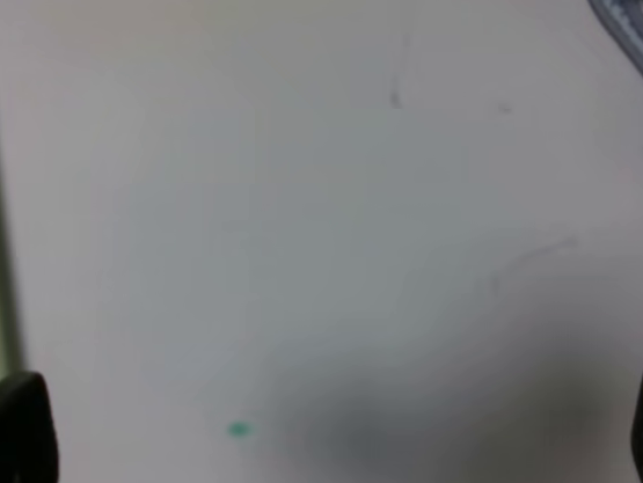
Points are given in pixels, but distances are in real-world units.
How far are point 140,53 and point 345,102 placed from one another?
97 millimetres

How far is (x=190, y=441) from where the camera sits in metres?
0.306

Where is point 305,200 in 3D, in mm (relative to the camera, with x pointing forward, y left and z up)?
(332, 8, 19)

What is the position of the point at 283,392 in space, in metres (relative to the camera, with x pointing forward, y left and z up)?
(0.318, 0.018, -0.068)

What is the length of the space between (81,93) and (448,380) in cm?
21.5

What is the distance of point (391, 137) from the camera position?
346mm

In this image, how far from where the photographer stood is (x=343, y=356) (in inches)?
12.89

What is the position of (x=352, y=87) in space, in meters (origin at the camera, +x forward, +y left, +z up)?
(0.344, -0.015, 0.075)

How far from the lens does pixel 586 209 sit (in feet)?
1.220

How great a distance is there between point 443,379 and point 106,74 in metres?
0.211

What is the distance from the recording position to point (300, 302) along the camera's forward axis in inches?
12.79

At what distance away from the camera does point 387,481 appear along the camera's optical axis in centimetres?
33.2

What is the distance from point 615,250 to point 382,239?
0.426 feet

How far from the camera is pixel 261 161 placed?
0.329 metres

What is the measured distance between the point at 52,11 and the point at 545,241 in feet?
0.849

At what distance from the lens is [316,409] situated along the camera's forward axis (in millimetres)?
322

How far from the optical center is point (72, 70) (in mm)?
311

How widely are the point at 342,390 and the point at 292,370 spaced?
0.084ft

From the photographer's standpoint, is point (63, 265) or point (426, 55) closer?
point (63, 265)

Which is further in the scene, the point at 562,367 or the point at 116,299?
the point at 562,367
